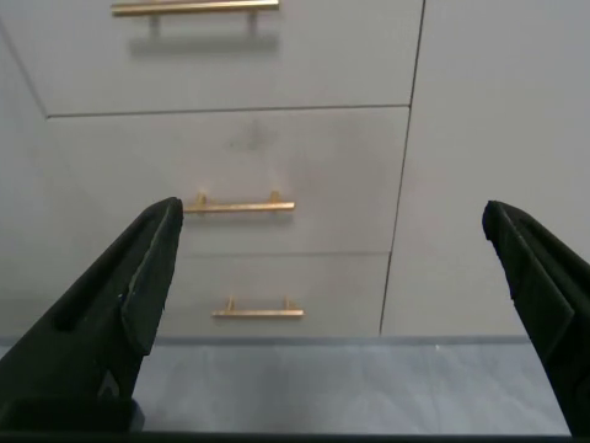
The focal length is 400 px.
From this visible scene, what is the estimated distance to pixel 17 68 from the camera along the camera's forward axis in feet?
1.386

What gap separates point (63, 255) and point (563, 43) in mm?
711

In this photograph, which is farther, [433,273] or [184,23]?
[433,273]

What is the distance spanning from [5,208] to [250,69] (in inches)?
16.01

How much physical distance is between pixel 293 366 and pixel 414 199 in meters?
0.448

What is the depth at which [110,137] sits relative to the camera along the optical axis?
47.7 cm

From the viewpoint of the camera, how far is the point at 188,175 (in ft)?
1.681

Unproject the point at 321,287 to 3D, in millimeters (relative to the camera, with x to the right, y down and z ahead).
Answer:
(45, 110, 676)

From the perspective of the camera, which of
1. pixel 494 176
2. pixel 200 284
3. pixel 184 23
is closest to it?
pixel 184 23

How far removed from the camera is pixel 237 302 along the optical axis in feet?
2.327

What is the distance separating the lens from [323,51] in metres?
0.405

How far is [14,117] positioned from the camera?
0.463 meters

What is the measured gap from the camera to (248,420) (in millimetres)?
752

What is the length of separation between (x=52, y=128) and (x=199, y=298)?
1.165 feet

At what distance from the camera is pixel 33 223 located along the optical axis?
0.585m

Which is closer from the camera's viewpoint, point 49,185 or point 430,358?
point 49,185

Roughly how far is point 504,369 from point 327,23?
0.710 metres

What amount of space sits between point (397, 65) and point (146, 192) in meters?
0.345

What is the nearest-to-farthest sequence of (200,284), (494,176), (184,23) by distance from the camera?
(184,23) → (494,176) → (200,284)

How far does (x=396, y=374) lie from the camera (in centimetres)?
77.6

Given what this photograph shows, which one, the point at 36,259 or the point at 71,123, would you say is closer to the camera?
the point at 71,123

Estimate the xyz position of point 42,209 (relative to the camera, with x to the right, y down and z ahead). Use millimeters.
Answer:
(-347, -16, 566)

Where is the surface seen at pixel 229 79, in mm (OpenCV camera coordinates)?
(-68, -149, 426)
